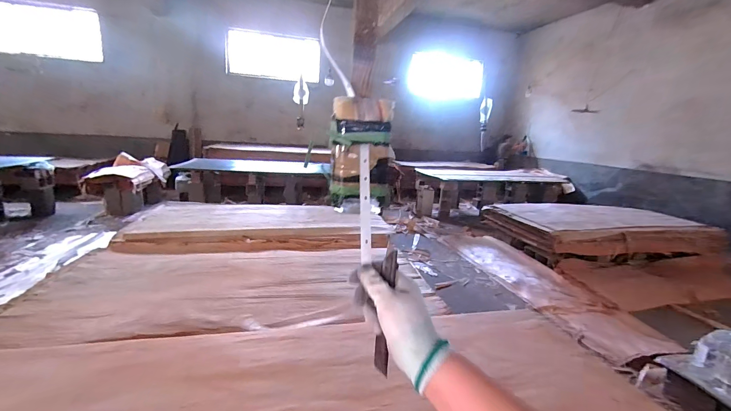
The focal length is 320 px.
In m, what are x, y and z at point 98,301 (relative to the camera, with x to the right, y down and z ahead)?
(-1.418, 0.511, 1.688)

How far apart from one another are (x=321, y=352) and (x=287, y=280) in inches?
52.01

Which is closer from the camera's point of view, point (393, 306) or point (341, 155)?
point (393, 306)

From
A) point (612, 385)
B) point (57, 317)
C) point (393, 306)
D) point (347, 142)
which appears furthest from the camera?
point (57, 317)

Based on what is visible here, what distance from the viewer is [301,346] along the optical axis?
1.01 m

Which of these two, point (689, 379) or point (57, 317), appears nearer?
point (57, 317)

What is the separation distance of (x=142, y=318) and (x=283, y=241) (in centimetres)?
119.7

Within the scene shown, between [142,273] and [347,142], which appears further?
[142,273]

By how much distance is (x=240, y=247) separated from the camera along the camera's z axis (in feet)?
8.57

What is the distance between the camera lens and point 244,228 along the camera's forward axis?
2.78 m

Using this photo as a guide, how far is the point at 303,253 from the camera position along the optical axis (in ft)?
8.29

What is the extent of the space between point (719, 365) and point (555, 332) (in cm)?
135.8

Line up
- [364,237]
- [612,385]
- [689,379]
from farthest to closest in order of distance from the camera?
[689,379] → [612,385] → [364,237]

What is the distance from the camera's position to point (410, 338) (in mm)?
326

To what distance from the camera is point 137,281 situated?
1.93 m

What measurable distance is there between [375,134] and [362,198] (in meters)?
0.11

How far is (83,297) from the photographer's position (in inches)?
65.54

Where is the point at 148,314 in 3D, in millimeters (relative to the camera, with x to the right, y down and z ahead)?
(-1166, 584, 1705)

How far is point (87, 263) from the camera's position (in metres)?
2.05

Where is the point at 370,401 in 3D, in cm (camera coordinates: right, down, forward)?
(1.3, 47.6, 77.1)

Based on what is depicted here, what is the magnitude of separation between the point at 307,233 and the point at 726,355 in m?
2.76

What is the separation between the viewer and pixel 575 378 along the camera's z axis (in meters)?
1.02

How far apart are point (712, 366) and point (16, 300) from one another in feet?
11.87
